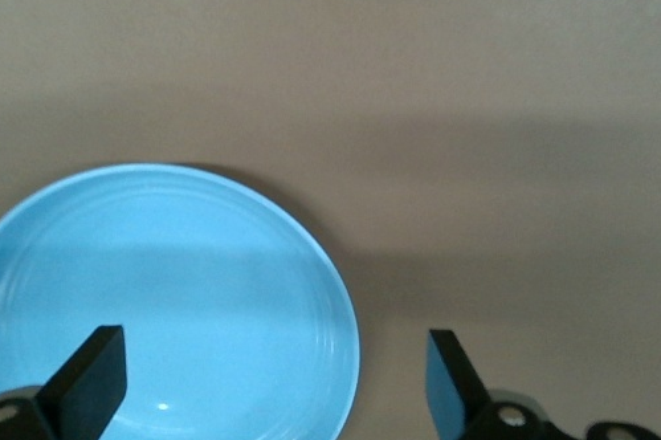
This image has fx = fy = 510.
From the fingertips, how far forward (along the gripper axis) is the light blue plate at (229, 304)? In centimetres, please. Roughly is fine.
Approximately 10cm
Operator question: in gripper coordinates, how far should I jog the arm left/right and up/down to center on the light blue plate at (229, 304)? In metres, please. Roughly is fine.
0.03m left, then 0.03m down
